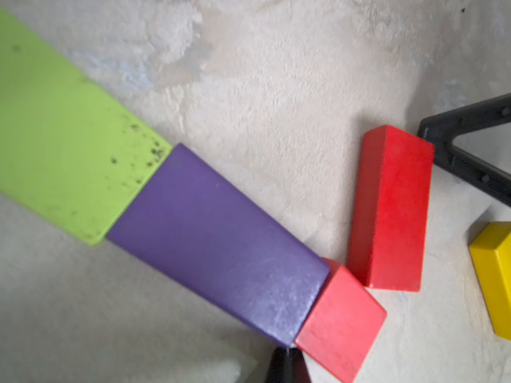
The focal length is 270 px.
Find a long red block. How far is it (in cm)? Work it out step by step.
Position in the image: (388, 230)
Edges: (382, 288), (398, 129)
Size in pixels = √((398 − 382)² + (288 − 129)²) = 160 px
Real size ≈ 5.9 cm
Depth = focal length × real size / size in pixels = 270 × 5.9 / 160 = 10.0 cm
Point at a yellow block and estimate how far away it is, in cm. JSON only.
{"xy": [499, 253], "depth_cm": 14.1}
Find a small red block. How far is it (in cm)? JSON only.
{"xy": [338, 332], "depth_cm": 8.7}
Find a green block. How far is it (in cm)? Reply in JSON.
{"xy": [19, 118], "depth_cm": 5.5}
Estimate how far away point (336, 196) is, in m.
0.107
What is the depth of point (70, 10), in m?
0.069
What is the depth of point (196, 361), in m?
0.082
